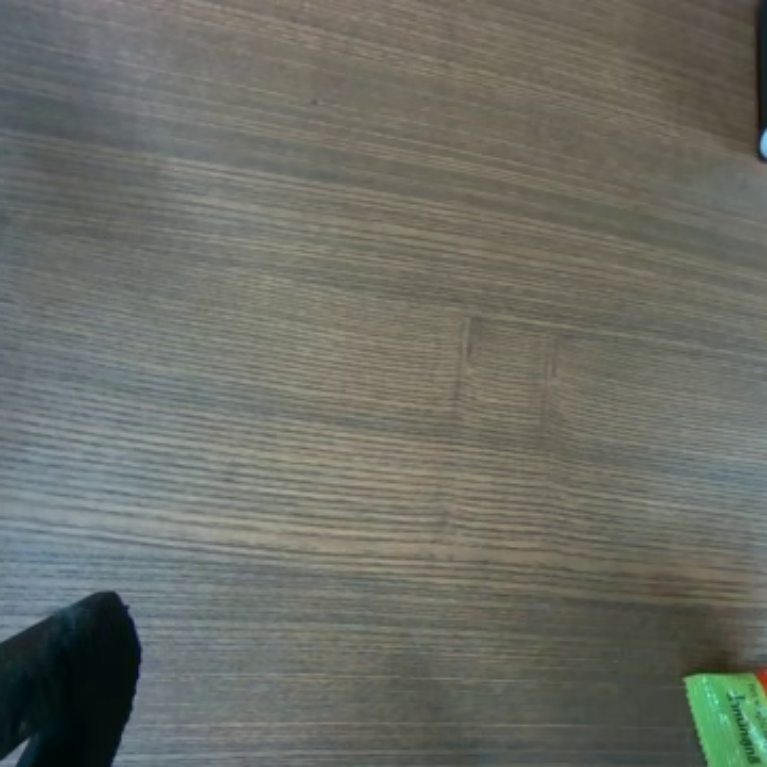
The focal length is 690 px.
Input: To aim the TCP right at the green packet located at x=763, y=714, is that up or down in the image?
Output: down
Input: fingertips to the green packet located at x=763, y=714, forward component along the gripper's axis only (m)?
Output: 0.105 m
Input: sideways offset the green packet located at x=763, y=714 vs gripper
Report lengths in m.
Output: right: 0.104 m
